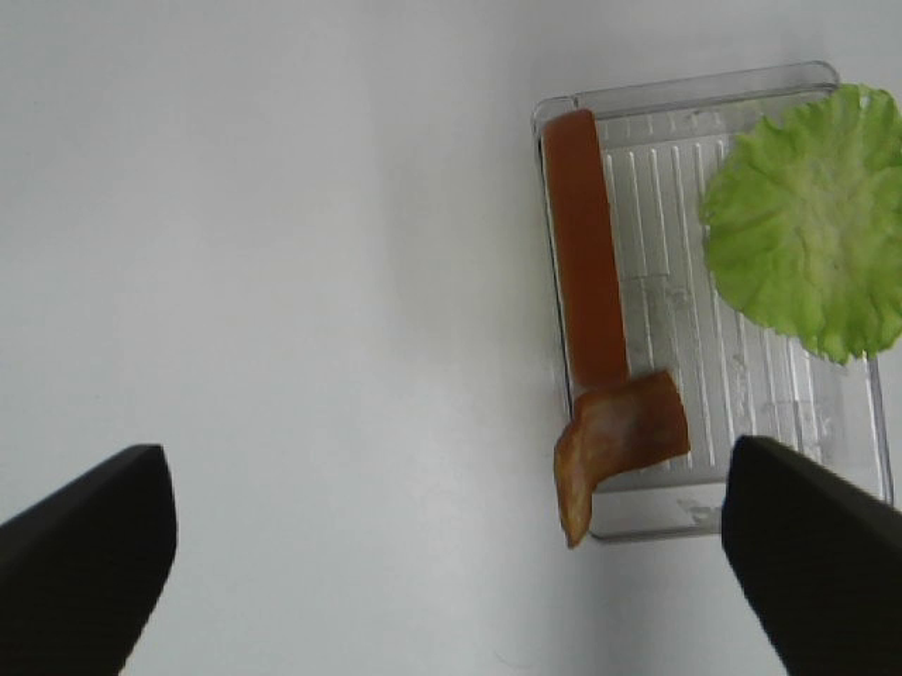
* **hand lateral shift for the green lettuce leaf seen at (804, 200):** right 0.166 m
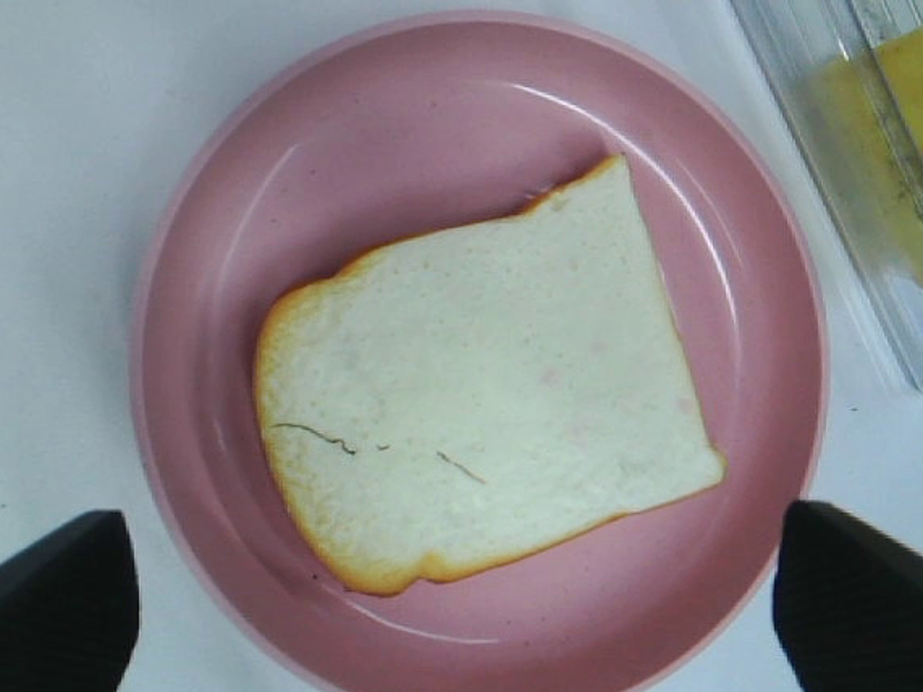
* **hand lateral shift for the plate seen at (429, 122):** left 0.006 m
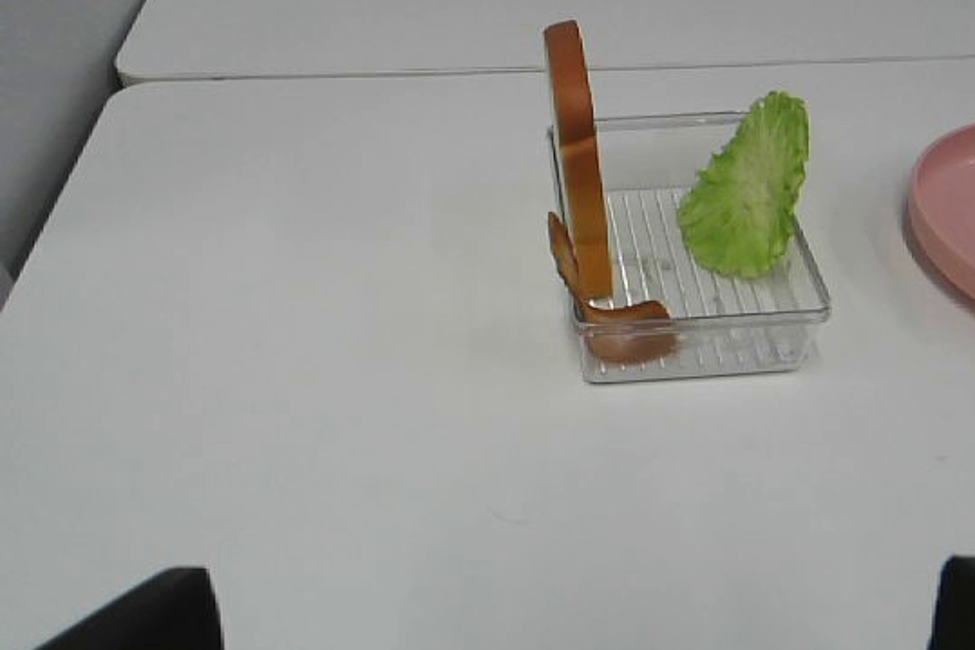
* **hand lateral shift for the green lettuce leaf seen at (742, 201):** right 0.105 m
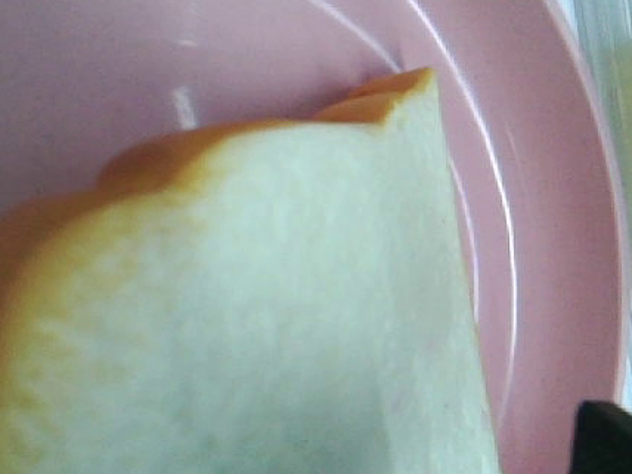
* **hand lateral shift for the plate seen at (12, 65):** left 0.054 m
